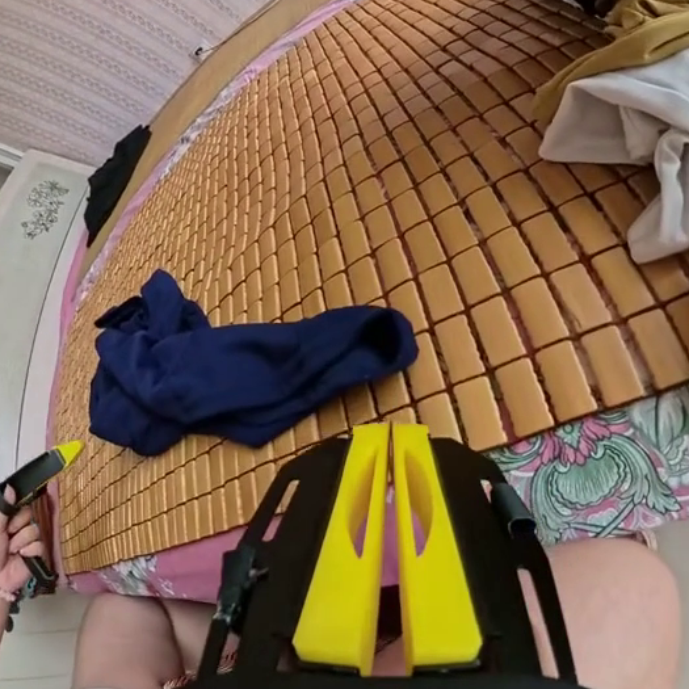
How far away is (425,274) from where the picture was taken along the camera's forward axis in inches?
9.43

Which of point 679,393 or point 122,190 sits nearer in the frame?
point 679,393

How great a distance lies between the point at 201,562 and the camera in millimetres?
314

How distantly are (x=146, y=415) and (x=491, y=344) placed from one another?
0.364 m

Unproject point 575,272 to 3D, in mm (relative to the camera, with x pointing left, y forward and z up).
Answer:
(-124, 179, 45)

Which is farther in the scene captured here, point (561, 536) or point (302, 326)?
point (302, 326)

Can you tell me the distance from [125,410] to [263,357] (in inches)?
9.01

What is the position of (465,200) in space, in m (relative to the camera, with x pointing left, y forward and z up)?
(-0.080, 0.242, 0.103)

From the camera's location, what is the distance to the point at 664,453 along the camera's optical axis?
13.0cm

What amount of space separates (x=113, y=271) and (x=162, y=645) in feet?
2.749

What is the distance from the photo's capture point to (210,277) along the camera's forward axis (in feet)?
1.501

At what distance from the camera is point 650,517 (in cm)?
13.7

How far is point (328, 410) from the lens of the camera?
0.254m

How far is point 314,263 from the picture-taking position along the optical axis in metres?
0.316

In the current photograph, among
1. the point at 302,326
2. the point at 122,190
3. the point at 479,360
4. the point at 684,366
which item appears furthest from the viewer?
the point at 122,190

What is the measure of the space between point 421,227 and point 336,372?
117mm

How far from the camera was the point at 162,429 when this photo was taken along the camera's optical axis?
37.9cm

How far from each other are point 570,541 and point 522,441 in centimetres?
6.3

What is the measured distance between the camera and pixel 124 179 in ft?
4.307

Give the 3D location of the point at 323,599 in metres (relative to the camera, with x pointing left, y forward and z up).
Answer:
(0.005, 0.058, -0.047)

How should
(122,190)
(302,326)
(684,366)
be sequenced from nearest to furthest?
(684,366) < (302,326) < (122,190)

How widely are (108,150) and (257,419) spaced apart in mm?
2140

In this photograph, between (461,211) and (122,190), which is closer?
(461,211)
